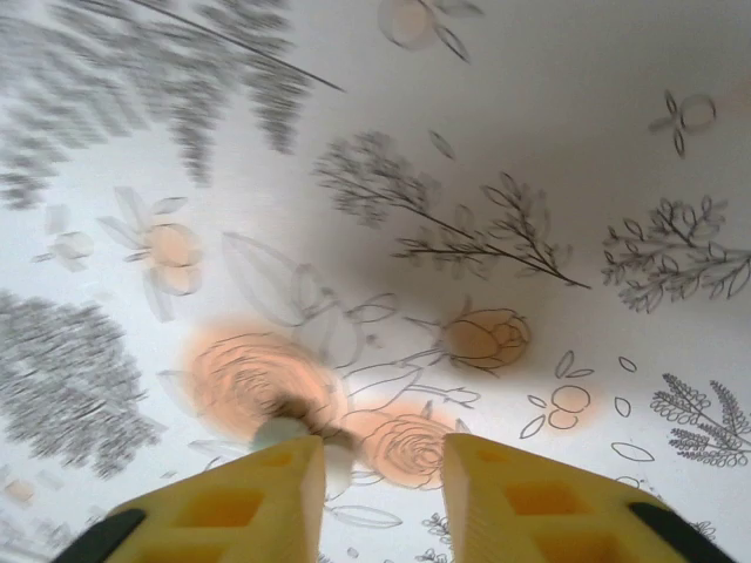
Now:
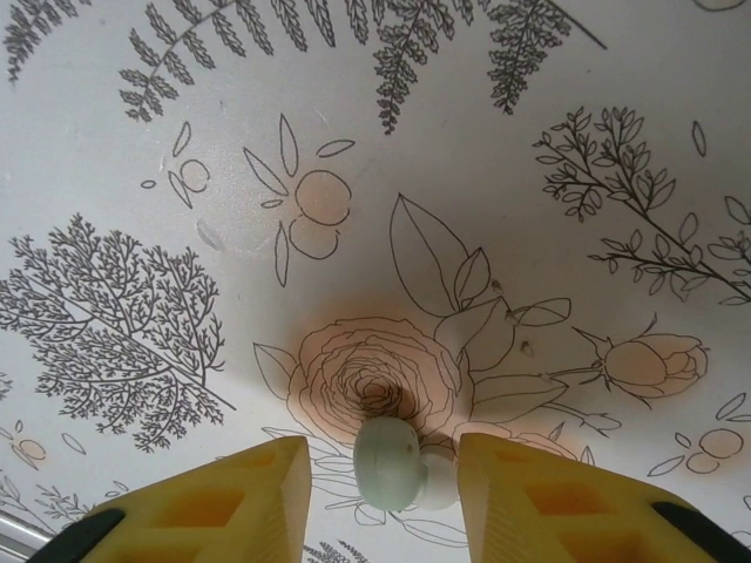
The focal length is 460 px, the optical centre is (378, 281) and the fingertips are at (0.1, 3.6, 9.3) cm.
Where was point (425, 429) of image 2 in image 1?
[319, 424]
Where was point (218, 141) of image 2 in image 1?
[79, 217]
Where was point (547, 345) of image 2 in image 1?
[390, 335]
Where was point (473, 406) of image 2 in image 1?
[350, 398]
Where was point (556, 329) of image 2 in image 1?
[391, 320]
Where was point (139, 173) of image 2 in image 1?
[28, 251]
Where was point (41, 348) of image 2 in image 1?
[2, 404]
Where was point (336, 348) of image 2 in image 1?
[224, 366]
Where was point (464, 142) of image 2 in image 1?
[259, 182]
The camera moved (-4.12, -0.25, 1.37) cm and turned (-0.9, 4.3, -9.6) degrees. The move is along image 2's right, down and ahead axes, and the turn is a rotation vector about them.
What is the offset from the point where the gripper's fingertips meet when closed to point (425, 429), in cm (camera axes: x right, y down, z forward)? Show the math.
Same point in image 1: (319, 424)
Lens distortion: small
With the camera's turn undone = (319, 424) rotated by (0.9, -4.3, 9.6) degrees = (261, 403)
Disparity in x = 261 - 425 = -164 px
Pixels from centre = 261 - 378 = -117 px
Depth = (focal length · move right - pixels from centre · move ahead) / disparity = (460 · (-4.12) - (-117) · 1.37) / (-164) = (-1895.2 - (-160.29)) / (-164) = -1734.91 / (-164) = 10.6 cm
Right of the camera = (x - centre x) · depth / focal length = (425 - 378) · 10.6 / 460 = 1.1 cm
Down from the camera = (y - centre y) · depth / focal length = (429 - 281) · 10.6 / 460 = 3.4 cm
From the fingertips = (right, down, depth) - fingertips = (1.1, 3.4, 10.6) - (0.1, 3.6, 9.3) = (1.0, -0.2, 1.3) cm
Is that point where the fingertips would close? maybe
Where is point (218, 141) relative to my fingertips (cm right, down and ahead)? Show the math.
Same point in image 1: (79, 217)
Lens distortion: small
With the camera's turn undone = (79, 217) rotated by (0.9, -4.3, 9.6) degrees = (43, 151)
Disparity in x = 43 - 218 = -175 px
Pixels from centre = 43 - 378 = -335 px
Depth = (focal length · move right - pixels from centre · move ahead) / disparity = (460 · (-4.12) - (-335) · 1.37) / (-175) = (-1895.2 - (-458.95)) / (-175) = -1436.25 / (-175) = 8.2 cm
Right of the camera = (x - centre x) · depth / focal length = (218 - 378) · 8.2 / 460 = -2.9 cm
Down from the camera = (y - centre y) · depth / focal length = (141 - 281) · 8.2 / 460 = -2.5 cm
From the fingertips = (right, down, depth) - fingertips = (-2.9, -2.5, 8.2) - (0.1, 3.6, 9.3) = (-3.0, -6.1, -1.1) cm
Is that point where the fingertips would close? no
